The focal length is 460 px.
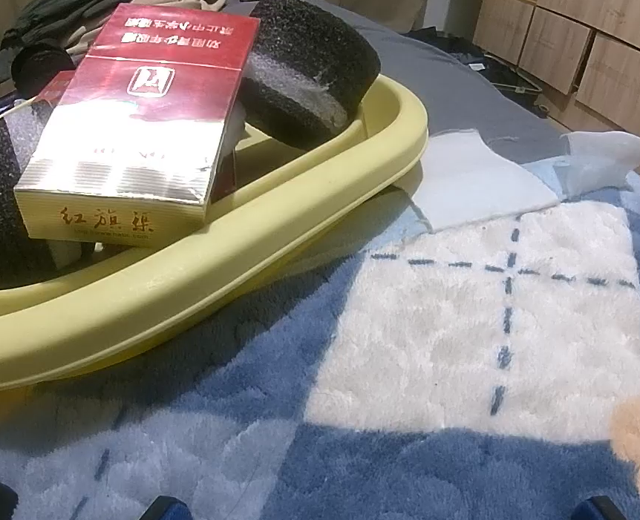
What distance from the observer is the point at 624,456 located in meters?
0.116

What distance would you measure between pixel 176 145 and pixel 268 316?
7.3cm

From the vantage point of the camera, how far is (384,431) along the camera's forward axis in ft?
0.440

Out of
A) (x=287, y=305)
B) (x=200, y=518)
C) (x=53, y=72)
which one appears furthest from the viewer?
(x=53, y=72)

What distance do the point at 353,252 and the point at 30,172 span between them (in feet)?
0.435

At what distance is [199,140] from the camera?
148 mm

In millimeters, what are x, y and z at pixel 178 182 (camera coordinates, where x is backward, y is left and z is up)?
(-140, 45, 26)

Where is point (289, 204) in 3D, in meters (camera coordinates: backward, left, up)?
(-0.154, 0.010, 0.019)

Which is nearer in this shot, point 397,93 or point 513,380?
point 513,380

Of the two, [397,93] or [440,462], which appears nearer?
[440,462]

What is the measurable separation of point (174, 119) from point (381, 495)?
0.141m

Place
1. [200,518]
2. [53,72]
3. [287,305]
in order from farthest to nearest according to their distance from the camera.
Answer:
[53,72]
[287,305]
[200,518]

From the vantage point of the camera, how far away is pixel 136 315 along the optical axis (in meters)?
0.129

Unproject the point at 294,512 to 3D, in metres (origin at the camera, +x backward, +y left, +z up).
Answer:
(-0.117, 0.009, -0.072)

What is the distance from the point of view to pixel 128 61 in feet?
0.507

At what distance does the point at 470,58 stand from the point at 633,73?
606 mm

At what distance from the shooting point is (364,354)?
0.516ft

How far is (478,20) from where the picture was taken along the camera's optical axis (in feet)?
5.879

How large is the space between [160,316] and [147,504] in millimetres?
59

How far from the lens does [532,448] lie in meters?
0.124

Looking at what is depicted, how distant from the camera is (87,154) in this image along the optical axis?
137 mm

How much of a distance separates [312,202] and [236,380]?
67mm

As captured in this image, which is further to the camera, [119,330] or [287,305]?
[287,305]
